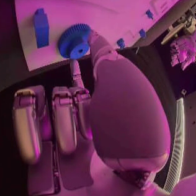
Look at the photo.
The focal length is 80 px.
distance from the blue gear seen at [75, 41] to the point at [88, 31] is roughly 1in
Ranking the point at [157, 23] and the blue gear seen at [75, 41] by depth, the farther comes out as the point at [157, 23].
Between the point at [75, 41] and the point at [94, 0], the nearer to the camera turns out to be the point at [94, 0].
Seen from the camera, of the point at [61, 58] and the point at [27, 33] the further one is the point at [61, 58].
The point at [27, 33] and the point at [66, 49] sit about 2in from each other.
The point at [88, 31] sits 4in from the camera.
